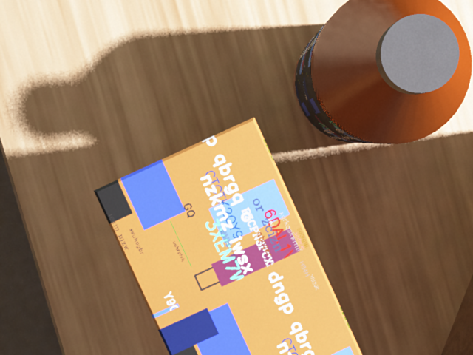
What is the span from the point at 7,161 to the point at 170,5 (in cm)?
13.0

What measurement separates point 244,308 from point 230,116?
29.5 centimetres

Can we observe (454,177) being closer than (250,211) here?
No

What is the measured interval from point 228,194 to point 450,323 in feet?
1.079

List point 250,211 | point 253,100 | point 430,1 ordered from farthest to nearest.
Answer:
1. point 253,100
2. point 430,1
3. point 250,211

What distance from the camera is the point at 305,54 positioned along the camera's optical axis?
0.525 meters

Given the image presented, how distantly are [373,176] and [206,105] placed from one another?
105 millimetres

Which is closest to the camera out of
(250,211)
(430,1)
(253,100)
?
(250,211)

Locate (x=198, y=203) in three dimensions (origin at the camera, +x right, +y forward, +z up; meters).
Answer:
(-0.011, 0.309, -0.008)

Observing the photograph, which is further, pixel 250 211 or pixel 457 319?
pixel 457 319

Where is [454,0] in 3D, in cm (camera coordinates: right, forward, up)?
(12.6, 59.4, 10.2)

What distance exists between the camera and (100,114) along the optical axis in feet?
1.950

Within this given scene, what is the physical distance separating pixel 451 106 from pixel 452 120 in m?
0.154

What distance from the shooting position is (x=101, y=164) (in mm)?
595

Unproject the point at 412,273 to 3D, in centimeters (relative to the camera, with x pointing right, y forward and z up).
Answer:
(10.2, 60.0, -5.6)

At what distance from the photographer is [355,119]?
445 mm

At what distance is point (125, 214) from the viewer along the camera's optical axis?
309mm

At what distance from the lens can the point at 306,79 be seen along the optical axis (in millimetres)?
502

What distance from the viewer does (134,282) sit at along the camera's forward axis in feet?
1.962

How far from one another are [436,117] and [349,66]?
0.046 metres

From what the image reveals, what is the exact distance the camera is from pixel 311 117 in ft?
1.810

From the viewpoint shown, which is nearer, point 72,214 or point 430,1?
point 430,1

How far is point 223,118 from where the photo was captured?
0.595m
